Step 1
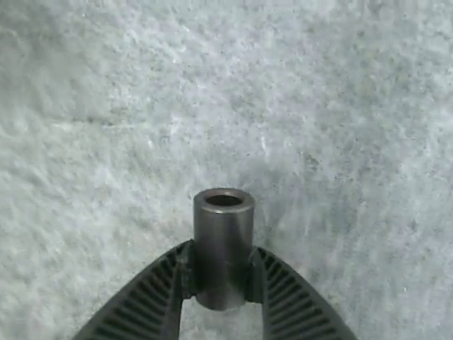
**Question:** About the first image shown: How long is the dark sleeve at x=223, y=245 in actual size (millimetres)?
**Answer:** 41

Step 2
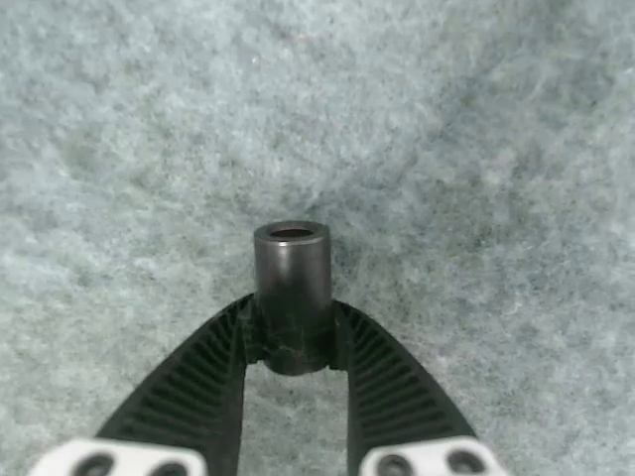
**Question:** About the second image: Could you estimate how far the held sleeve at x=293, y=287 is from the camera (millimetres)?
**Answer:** 105

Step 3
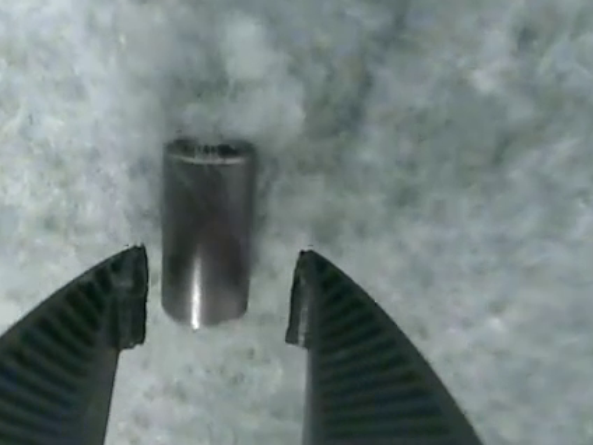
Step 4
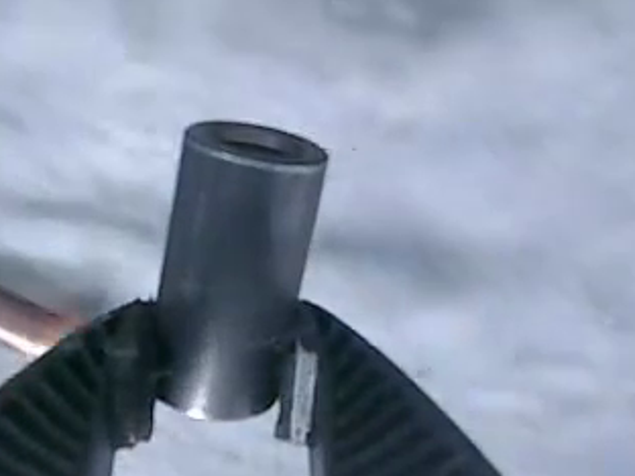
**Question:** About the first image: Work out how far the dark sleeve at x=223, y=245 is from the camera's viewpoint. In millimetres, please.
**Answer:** 114

